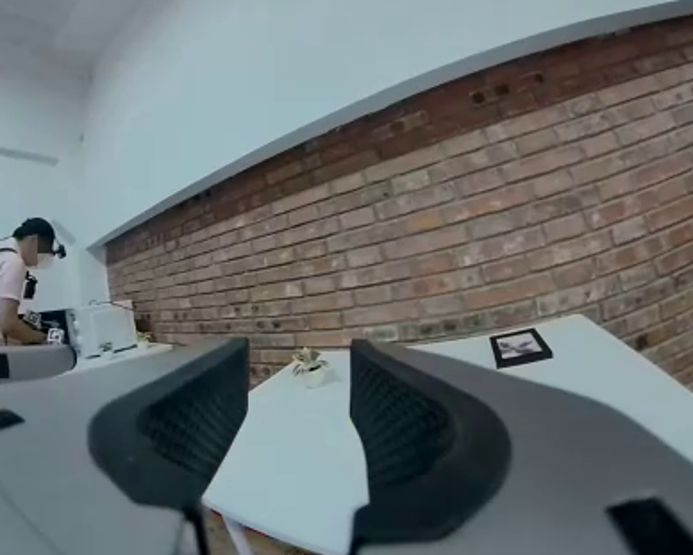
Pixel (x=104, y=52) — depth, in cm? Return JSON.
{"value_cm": 118.9}

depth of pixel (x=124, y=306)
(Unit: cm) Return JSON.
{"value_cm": 113.7}

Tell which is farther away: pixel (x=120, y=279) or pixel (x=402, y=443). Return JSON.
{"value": "pixel (x=120, y=279)"}

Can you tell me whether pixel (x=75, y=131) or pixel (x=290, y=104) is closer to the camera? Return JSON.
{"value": "pixel (x=290, y=104)"}

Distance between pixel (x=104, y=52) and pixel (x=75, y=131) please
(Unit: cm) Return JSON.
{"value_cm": 78.7}

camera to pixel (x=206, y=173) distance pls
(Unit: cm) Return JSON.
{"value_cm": 83.1}

